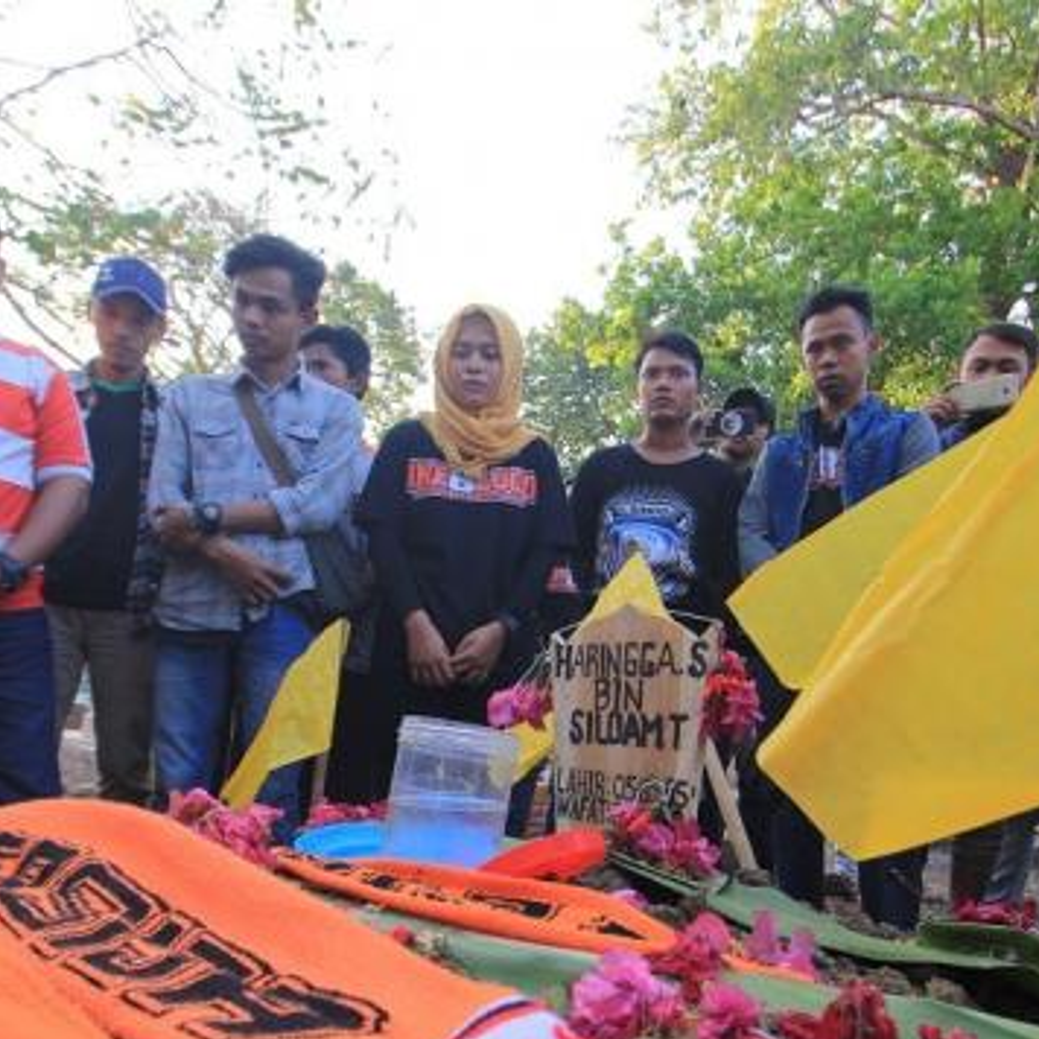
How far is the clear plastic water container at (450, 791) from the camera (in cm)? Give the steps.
Opposite edges: (461, 722), (436, 863)
Real size ≈ 30.1 cm
Size in the image = √((461 - 436)² + (863 - 722)²) = 143 px
Focal length ≈ 1250 px
Distance from the camera = focal length × real size / size in the image = 1250 × 30.1 / 143 = 263.1 cm
